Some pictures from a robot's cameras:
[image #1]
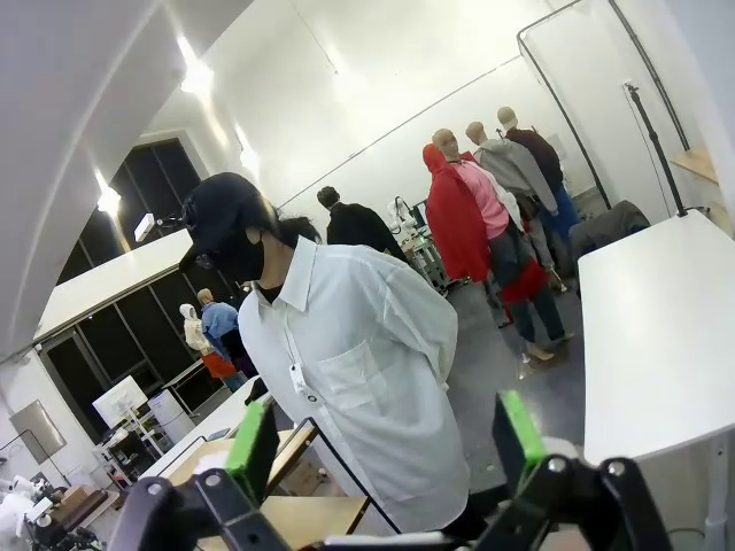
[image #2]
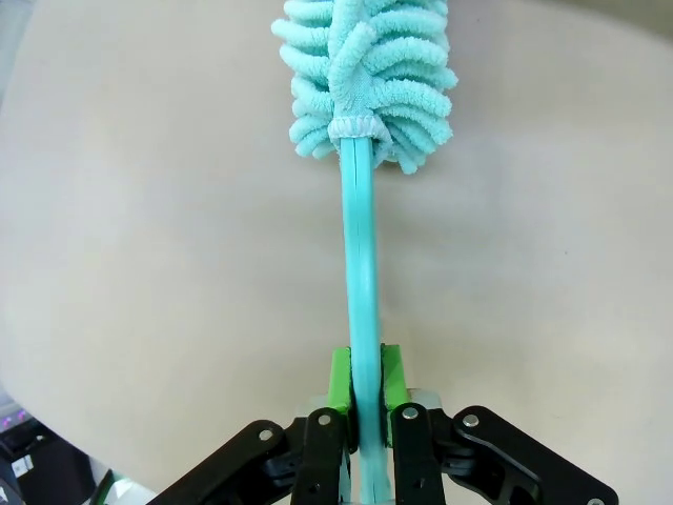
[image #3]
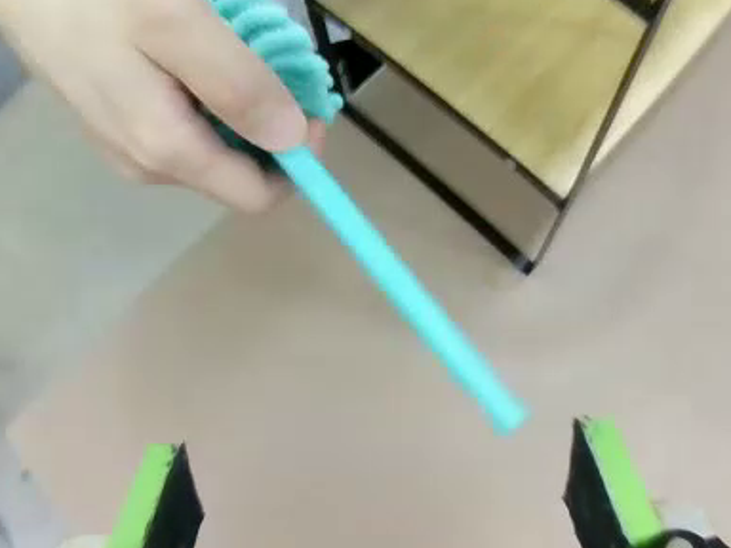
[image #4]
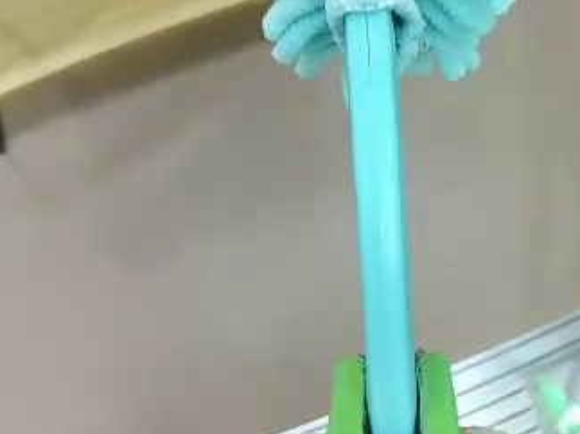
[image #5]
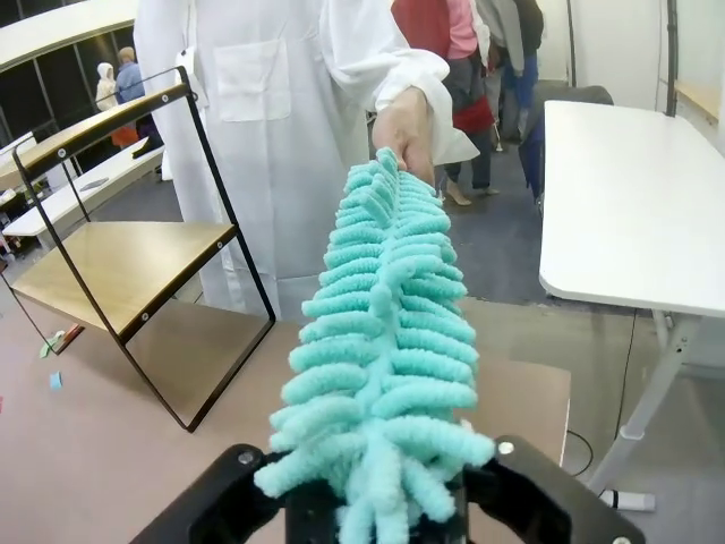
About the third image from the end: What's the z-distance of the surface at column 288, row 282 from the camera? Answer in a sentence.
Judging by eye, the surface at column 288, row 282 is 1.7 feet from the camera.
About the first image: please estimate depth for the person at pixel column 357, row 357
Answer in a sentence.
Seen from the camera, the person at pixel column 357, row 357 lies at a depth of 2.9 feet.
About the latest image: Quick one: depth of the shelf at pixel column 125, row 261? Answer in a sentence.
The camera sees the shelf at pixel column 125, row 261 at a depth of 1.5 feet.
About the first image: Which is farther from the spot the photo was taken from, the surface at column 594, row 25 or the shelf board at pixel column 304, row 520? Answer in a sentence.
Of the two, the surface at column 594, row 25 and the shelf board at pixel column 304, row 520, the farther is the surface at column 594, row 25.
